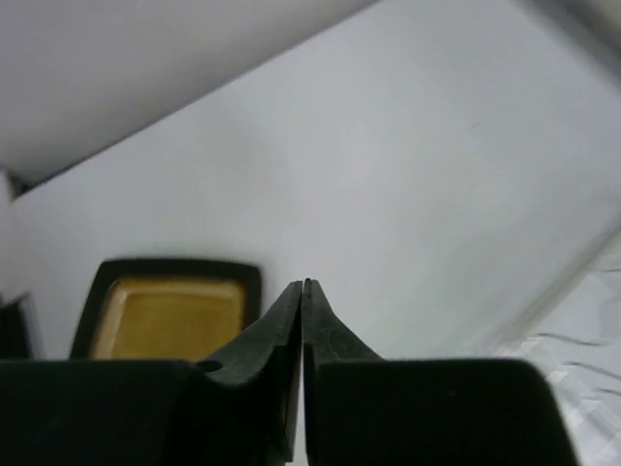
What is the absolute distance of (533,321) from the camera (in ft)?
1.187

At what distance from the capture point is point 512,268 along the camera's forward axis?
1.251ft

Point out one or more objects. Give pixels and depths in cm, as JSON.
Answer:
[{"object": "mustard plate", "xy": [169, 315], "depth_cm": 42.2}]

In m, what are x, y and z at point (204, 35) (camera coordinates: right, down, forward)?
(-0.132, -0.247, 0.506)

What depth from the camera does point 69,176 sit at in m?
0.521

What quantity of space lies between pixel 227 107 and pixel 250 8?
0.408 feet

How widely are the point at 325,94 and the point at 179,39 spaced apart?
0.632 ft

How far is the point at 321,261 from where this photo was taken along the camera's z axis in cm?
41.8

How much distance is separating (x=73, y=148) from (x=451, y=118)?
0.513 meters

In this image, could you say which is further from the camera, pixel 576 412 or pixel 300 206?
pixel 300 206

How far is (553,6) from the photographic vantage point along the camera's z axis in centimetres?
47.7

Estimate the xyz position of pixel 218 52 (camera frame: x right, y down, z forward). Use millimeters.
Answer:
(-122, -237, 533)

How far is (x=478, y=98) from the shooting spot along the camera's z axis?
0.451m

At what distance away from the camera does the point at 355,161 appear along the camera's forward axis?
45.2 centimetres

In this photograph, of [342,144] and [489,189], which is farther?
[342,144]

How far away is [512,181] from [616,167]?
102 mm

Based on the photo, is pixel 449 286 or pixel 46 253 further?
pixel 46 253

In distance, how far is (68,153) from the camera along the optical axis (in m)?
0.583
